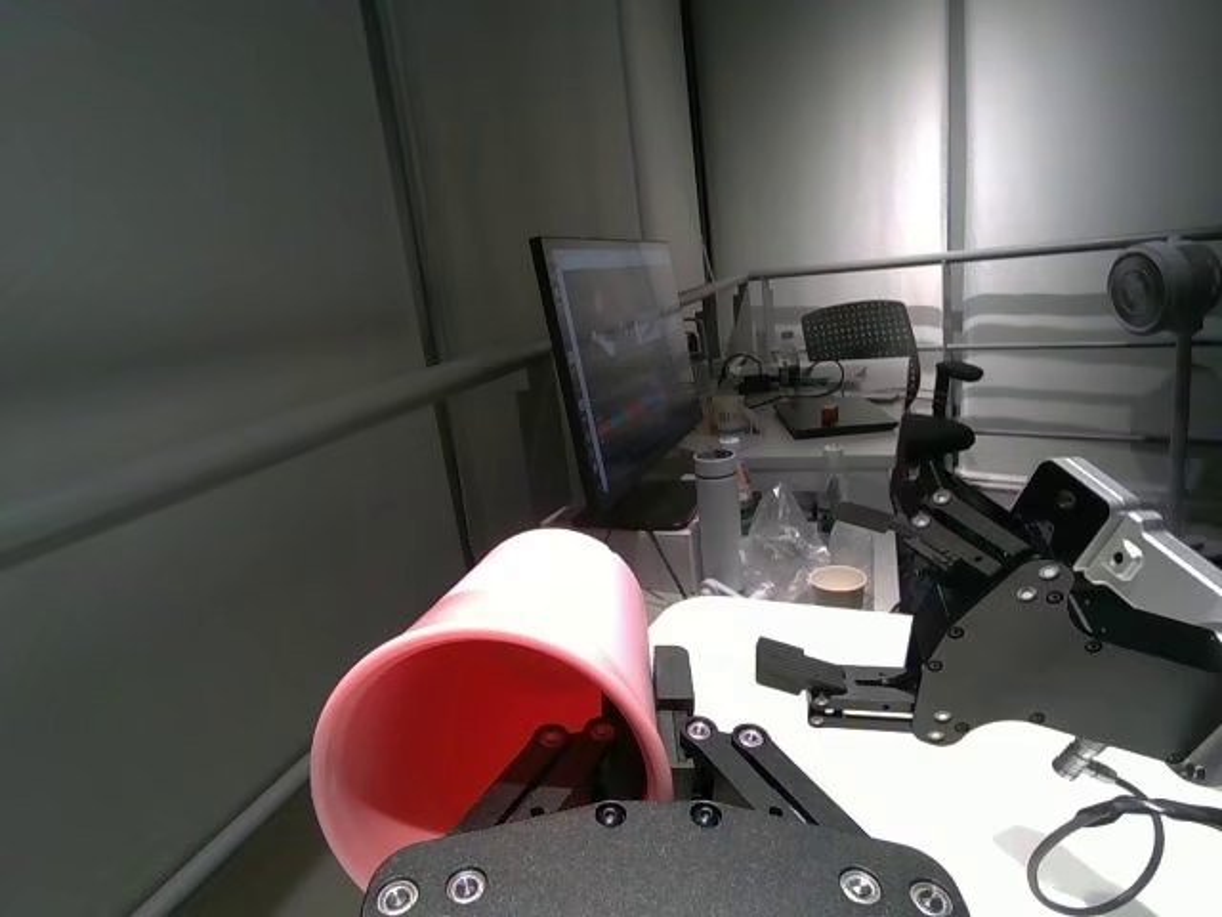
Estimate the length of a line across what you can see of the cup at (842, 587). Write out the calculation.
Real span ≈ 6.7 cm
Edge pixels: (810, 587), (863, 587)
Span in the image = 863 − 810 = 53 px
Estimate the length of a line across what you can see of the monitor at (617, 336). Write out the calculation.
Real span ≈ 36.2 cm
Edge pixels: (598, 242), (646, 470)
Span in the image = √((646 − 598)² + (470 − 242)²) = 233 px
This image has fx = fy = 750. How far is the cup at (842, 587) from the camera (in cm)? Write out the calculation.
Depth = focal length × real span ÷ span in the image = 750 × 6.7 ÷ 53 = 94.8 cm
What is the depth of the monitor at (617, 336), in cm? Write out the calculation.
Depth = focal length × real span ÷ span in the image = 750 × 36.2 ÷ 233 = 116.5 cm
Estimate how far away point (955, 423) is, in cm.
272.5
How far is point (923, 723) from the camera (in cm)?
27.1
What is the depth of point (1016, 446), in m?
2.871
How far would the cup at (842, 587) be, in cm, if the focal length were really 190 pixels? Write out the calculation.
Depth = focal length × real span ÷ span in the image = 190 × 6.7 ÷ 53 = 24.0 cm
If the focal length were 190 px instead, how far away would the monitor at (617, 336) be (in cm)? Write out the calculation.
Depth = focal length × real span ÷ span in the image = 190 × 36.2 ÷ 233 = 29.5 cm
